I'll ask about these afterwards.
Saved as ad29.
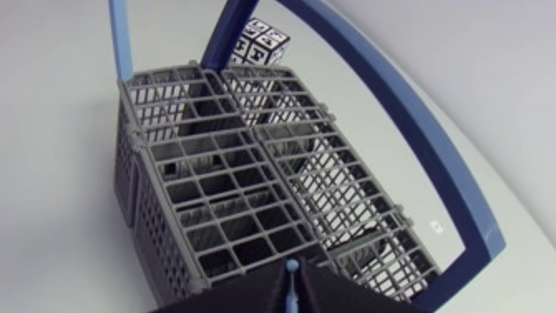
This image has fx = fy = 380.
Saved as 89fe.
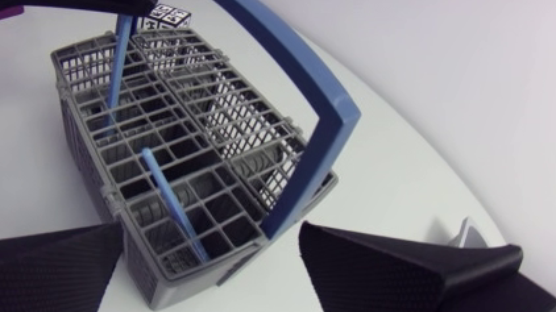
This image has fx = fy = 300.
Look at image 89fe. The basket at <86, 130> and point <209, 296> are 6.9 inches apart.
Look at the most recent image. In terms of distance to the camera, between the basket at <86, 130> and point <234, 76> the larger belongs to point <234, 76>.
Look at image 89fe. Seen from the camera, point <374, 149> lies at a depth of 19.6 inches.
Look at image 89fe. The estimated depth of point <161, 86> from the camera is 8.3 inches.
